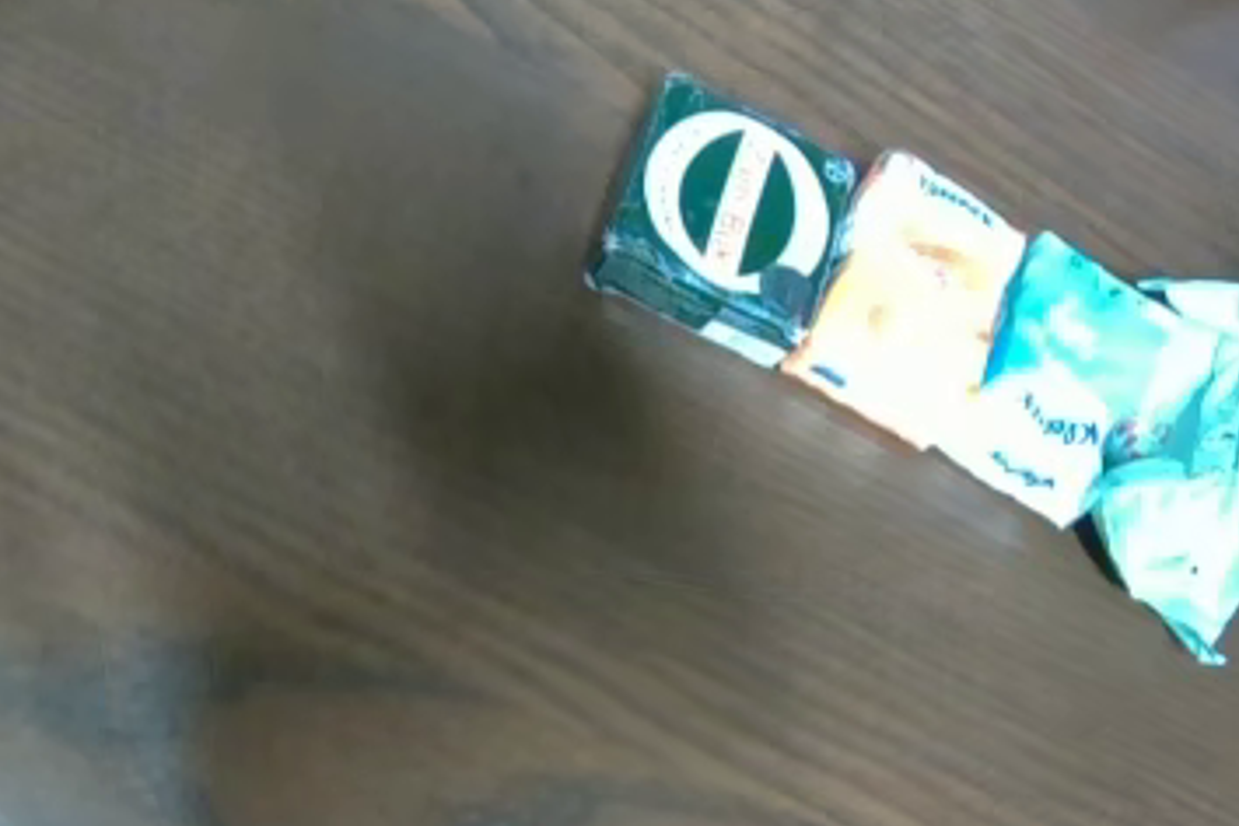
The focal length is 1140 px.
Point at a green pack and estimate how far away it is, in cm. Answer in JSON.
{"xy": [722, 229], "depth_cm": 31.0}
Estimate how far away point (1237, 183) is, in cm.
40.8
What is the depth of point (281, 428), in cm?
28.7
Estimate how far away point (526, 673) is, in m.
0.289
